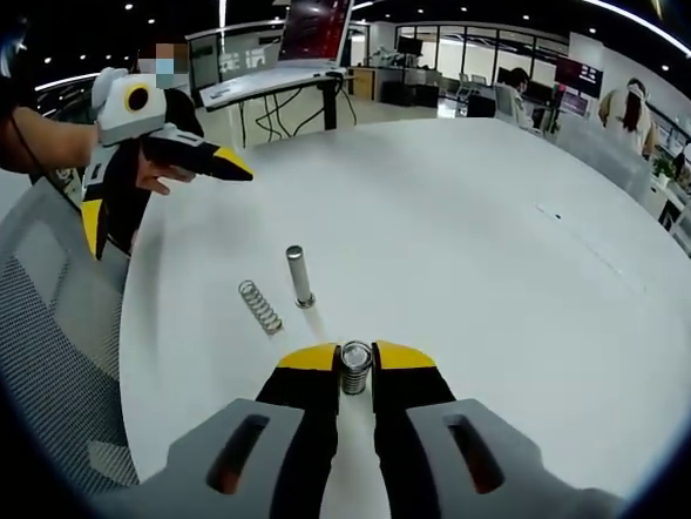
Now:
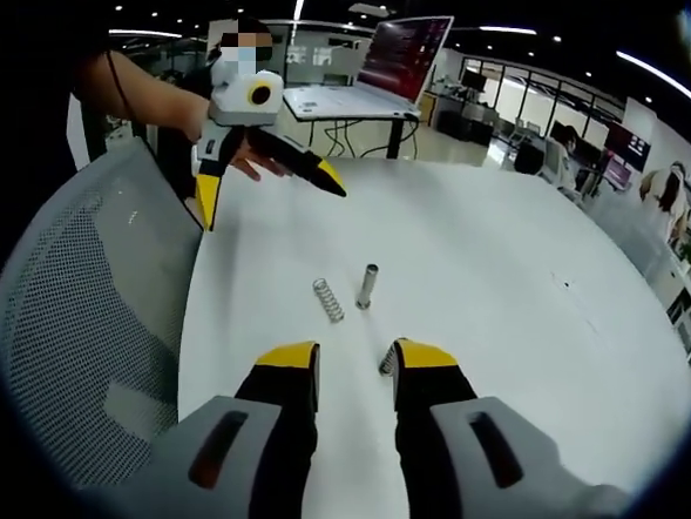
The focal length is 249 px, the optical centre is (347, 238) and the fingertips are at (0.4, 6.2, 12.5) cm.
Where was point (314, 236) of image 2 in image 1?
[241, 231]
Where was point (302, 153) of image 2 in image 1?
[196, 147]
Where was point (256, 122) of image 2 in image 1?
[144, 131]
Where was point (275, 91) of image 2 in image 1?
[152, 89]
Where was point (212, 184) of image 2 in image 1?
[95, 209]
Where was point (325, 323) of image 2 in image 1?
[262, 335]
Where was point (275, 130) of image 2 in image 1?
[165, 133]
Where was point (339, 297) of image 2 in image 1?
[273, 300]
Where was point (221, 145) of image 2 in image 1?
[107, 166]
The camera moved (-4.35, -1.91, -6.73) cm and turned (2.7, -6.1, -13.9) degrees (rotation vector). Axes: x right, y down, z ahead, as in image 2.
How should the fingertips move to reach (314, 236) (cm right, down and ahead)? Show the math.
In image 1: (241, 231)
Lens distortion: too large to triangulate
Depth ~ 35.3 cm
Right of the camera = (x - centre x) * depth / focal length = (314 - 347) * 35.3 / 249 = -4.7 cm
Down from the camera = (y - centre y) * depth / focal length = (236 - 238) * 35.3 / 249 = -0.3 cm
Offset = (right, down, depth) - fingertips = (-4.7, -0.3, 35.3) - (0.4, 6.2, 12.5) = (-5.1, -6.5, 22.8) cm
If I closed now, would that point be between the fingertips? no
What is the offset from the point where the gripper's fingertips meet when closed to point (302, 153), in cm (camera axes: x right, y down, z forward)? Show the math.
In image 1: (196, 147)
Lens distortion: too large to triangulate
Depth ~ 26.9 cm
Right of the camera ~ -5.2 cm
Down from the camera ~ -9.7 cm
Offset = (right, down, depth) - fingertips = (-5.2, -9.7, 26.9) - (0.4, 6.2, 12.5) = (-5.6, -15.9, 14.4) cm
If I closed now, would that point be between the fingertips? no
